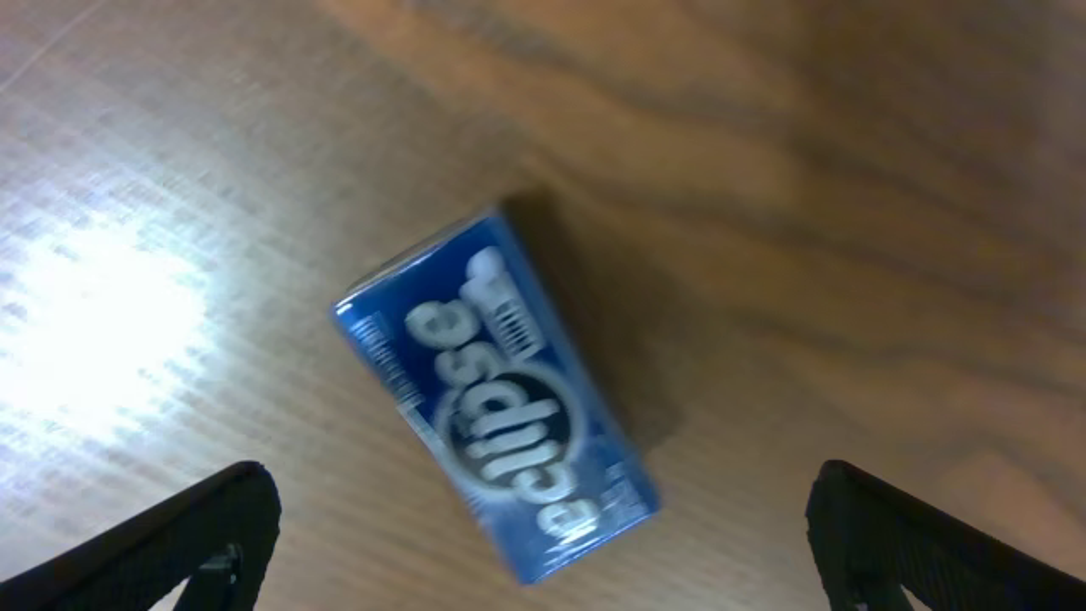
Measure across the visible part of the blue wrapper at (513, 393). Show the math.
True span ≈ 3.5 cm
Edge pixels: (426, 443), (578, 357)
Span in the image = sqrt((578 - 426)^2 + (443 - 357)^2) = 175 px
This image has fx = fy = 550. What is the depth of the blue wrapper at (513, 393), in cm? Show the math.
Distance = focal length * true span / span in the image = 550 * 3.5 / 175 = 11.0 cm
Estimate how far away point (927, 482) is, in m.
0.157
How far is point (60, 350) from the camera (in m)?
0.121
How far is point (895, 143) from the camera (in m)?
0.134
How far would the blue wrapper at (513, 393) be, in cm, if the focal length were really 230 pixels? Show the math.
Distance = focal length * true span / span in the image = 230 * 3.5 / 175 = 4.6 cm
